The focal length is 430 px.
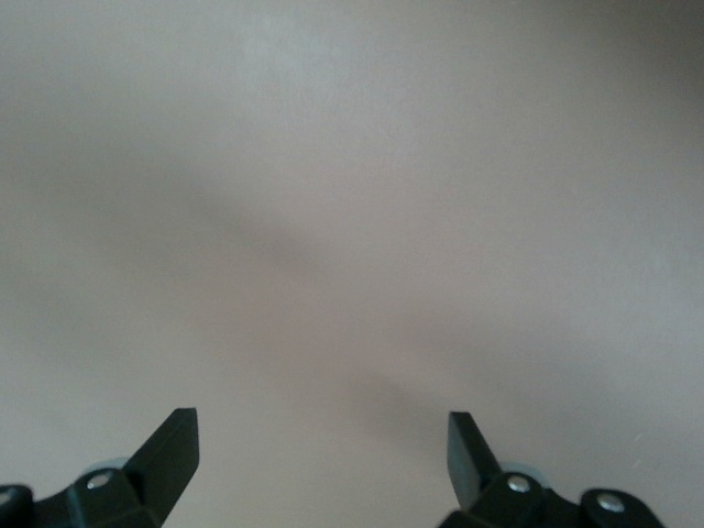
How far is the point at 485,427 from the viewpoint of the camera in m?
0.359

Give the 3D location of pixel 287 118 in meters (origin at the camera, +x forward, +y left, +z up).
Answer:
(0.352, 0.056, 0.122)

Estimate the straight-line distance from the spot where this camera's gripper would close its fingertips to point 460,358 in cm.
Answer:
21.6

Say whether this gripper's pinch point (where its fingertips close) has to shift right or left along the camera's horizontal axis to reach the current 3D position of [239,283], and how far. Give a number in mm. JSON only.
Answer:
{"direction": "left", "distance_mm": 93}

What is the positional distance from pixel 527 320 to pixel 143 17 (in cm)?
41.2

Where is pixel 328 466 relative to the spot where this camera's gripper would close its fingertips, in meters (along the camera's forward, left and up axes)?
(0.228, 0.014, -0.126)

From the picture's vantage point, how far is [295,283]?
371mm

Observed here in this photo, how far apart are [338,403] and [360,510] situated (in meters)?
0.107

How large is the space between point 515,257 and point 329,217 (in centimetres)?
15.4

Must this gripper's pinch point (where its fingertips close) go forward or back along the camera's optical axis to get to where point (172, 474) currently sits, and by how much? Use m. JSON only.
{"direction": "back", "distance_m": 0.035}

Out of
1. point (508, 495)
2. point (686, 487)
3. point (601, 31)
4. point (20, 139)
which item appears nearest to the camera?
point (508, 495)

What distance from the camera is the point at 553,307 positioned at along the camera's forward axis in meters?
0.335

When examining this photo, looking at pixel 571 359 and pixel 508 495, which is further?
pixel 571 359

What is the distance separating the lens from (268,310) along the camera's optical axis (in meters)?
0.380

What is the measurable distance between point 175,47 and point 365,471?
40.8 cm

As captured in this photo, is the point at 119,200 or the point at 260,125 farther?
the point at 119,200

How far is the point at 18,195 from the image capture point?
1.344ft

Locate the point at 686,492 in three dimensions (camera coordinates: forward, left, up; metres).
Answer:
(0.337, -0.265, -0.181)

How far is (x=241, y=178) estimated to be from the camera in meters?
0.366

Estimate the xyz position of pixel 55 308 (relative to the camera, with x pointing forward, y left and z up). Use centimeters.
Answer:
(42.1, 29.9, -4.3)

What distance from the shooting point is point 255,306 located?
1.251 ft

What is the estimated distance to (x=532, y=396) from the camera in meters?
0.348

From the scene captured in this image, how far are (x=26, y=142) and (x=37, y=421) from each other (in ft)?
0.942

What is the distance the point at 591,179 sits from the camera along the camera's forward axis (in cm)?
31.7

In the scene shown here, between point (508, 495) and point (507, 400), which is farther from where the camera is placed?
point (507, 400)

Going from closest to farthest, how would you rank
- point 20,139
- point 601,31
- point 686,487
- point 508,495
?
1. point 508,495
2. point 601,31
3. point 686,487
4. point 20,139

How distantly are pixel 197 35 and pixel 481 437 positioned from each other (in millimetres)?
376
